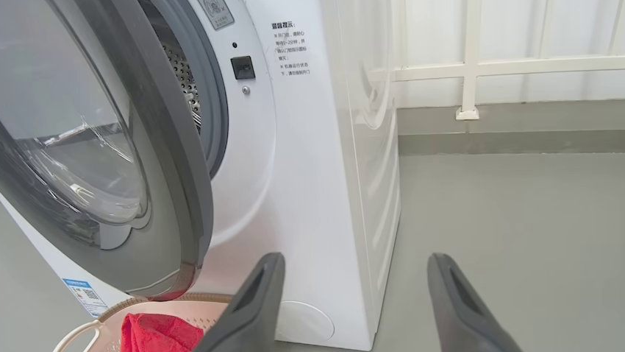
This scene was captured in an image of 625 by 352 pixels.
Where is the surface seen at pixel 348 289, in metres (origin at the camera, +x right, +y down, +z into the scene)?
(0.046, 0.147, 0.449)

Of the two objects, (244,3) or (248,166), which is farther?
(248,166)

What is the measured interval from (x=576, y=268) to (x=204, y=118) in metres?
0.655

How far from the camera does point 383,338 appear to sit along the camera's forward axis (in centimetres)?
53.9

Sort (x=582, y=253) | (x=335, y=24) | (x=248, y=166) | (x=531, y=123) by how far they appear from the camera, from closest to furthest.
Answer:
(x=335, y=24) < (x=248, y=166) < (x=582, y=253) < (x=531, y=123)

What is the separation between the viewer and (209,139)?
1.365 feet

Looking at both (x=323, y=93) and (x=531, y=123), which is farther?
(x=531, y=123)

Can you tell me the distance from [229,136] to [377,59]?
221 mm

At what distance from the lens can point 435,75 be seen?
102.0 cm

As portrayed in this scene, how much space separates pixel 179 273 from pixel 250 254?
137 mm

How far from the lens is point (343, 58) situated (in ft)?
1.161

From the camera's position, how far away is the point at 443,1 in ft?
3.174

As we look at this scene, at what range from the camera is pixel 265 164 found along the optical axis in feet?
1.344

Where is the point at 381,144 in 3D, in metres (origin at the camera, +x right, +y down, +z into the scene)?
(0.101, -0.044, 0.523)

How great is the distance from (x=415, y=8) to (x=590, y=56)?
0.485 metres

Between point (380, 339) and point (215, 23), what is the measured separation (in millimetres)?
481

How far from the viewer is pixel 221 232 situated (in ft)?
1.580

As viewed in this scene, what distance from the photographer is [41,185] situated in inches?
19.41

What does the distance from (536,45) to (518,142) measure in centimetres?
27.2

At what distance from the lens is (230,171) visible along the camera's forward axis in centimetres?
43.8

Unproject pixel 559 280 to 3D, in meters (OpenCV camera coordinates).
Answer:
(0.426, 0.181, 0.571)

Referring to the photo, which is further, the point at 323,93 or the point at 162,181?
the point at 323,93

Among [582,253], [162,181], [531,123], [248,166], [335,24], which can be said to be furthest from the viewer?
[531,123]
